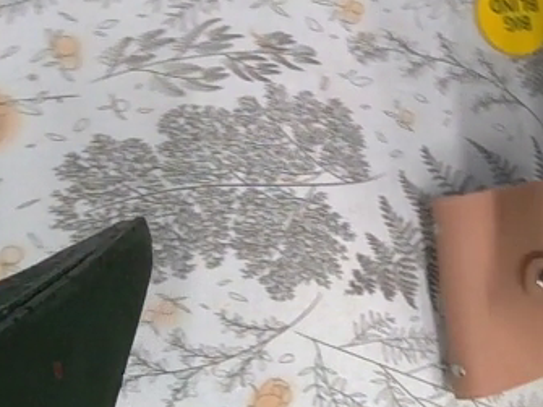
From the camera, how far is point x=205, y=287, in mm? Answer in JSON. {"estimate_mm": 343}
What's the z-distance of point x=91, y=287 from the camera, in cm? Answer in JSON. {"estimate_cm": 12.1}
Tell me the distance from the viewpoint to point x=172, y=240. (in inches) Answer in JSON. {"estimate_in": 13.4}
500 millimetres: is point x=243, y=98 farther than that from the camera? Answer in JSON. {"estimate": false}
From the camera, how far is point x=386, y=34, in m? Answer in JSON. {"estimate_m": 0.373}
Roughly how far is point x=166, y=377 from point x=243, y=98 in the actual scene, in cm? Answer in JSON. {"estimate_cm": 13.7}
